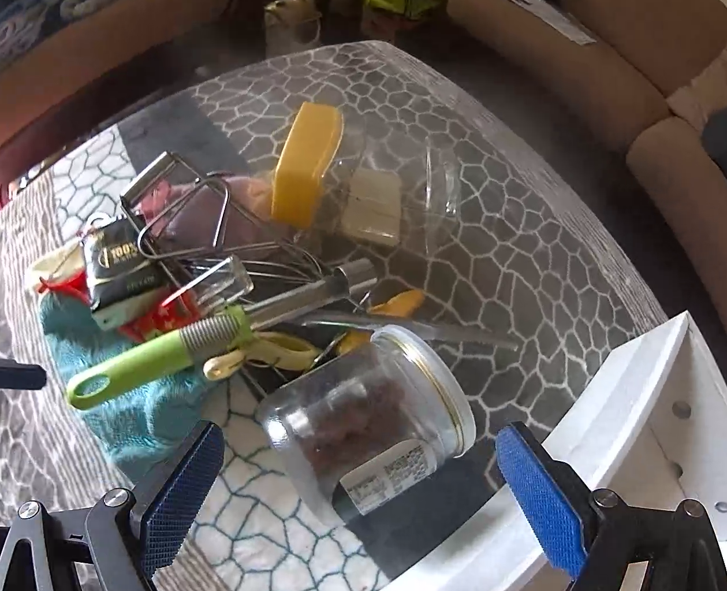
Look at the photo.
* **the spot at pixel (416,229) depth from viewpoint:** 0.290 m
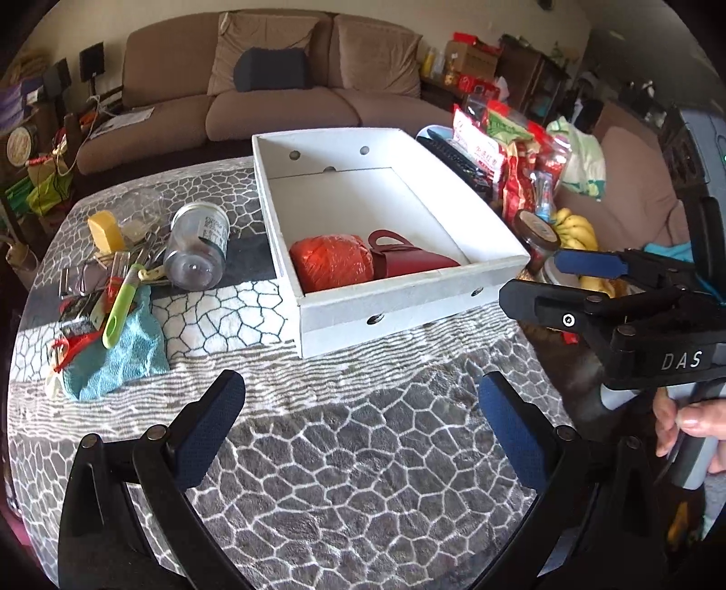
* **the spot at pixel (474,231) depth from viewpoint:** 0.423 m
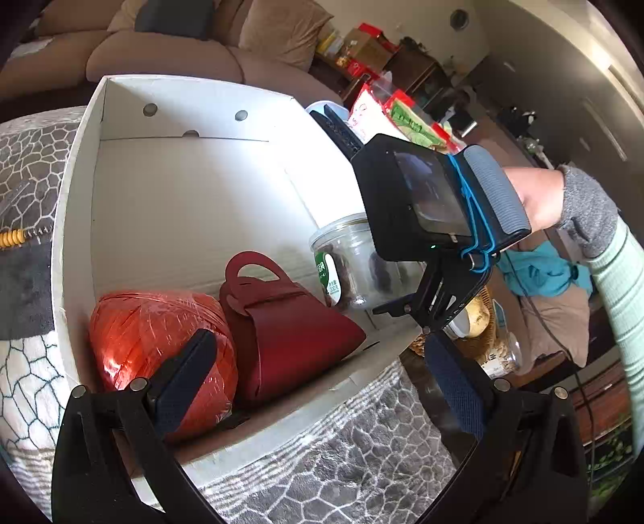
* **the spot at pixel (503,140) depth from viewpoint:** 1.251 m
